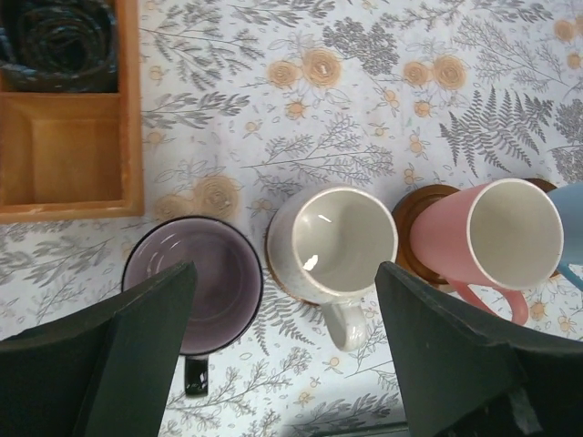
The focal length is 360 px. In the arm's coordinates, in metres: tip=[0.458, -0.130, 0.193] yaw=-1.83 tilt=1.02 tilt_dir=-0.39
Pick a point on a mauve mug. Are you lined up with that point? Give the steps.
Mauve mug: pixel (224, 280)
Spot straight below the gripper: (259, 269)
Offset right in the image ≈ -0.020 m
Offset up in the image ≈ -0.010 m
Image right, in the arm's axes = (cos(yaw), sin(yaw)) = (cos(-1.83), sin(-1.83)) = (-0.256, -0.967)
Image up, in the arm's axes = (-sin(yaw), cos(yaw)) = (0.967, -0.256)
Move = offset right · image right + offset up · image up = -0.020 · (-0.256, -0.967) + (-0.010) · (0.967, -0.256) = (-0.005, 0.022) m
Goal = tip + move = (0.458, -0.130) + (-0.005, 0.022) = (0.453, -0.108) m
Distance to move = √((-0.005)² + 0.022²) = 0.023 m
Lined up (within 0.02 m)? 0.023 ≥ 0.02, so no
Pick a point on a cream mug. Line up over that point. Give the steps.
Cream mug: pixel (335, 241)
Spot straight below the gripper: (259, 269)
Offset right in the image ≈ 0.080 m
Offset up in the image ≈ 0.026 m
Image right, in the arm's axes = (cos(yaw), sin(yaw)) = (cos(-1.83), sin(-1.83)) = (-0.256, -0.967)
Image up, in the arm's axes = (-sin(yaw), cos(yaw)) = (0.967, -0.256)
Move = offset right · image right + offset up · image up = 0.080 · (-0.256, -0.967) + 0.026 · (0.967, -0.256) = (0.005, -0.084) m
Goal = tip + move = (0.458, -0.130) + (0.005, -0.084) = (0.463, -0.214) m
Distance to move = √(0.005² + (-0.084)²) = 0.084 m
Lined up before moving (within 0.02 m)? 0.084 ≥ 0.02, so no
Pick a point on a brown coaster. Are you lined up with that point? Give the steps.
Brown coaster: pixel (404, 215)
Spot straight below the gripper: (259, 269)
Offset right in the image ≈ 0.152 m
Offset up in the image ≈ 0.054 m
Image right, in the arm's axes = (cos(yaw), sin(yaw)) = (cos(-1.83), sin(-1.83)) = (-0.256, -0.967)
Image up, in the arm's axes = (-sin(yaw), cos(yaw)) = (0.967, -0.256)
Move = offset right · image right + offset up · image up = 0.152 · (-0.256, -0.967) + 0.054 · (0.967, -0.256) = (0.013, -0.161) m
Goal = tip + move = (0.458, -0.130) + (0.013, -0.161) = (0.471, -0.291) m
Distance to move = √(0.013² + (-0.161)²) = 0.162 m
Lined up (within 0.02 m)? 0.162 ≥ 0.02, so no
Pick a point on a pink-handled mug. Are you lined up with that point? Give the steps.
Pink-handled mug: pixel (492, 238)
Spot straight below the gripper: (259, 269)
Offset right in the image ≈ 0.215 m
Offset up in the image ≈ 0.028 m
Image right, in the arm's axes = (cos(yaw), sin(yaw)) = (cos(-1.83), sin(-1.83)) = (-0.256, -0.967)
Image up, in the arm's axes = (-sin(yaw), cos(yaw)) = (0.967, -0.256)
Move = offset right · image right + offset up · image up = 0.215 · (-0.256, -0.967) + 0.028 · (0.967, -0.256) = (-0.028, -0.215) m
Goal = tip + move = (0.458, -0.130) + (-0.028, -0.215) = (0.430, -0.345) m
Distance to move = √((-0.028)² + (-0.215)²) = 0.217 m
Lined up (within 0.02 m)? 0.217 ≥ 0.02, so no
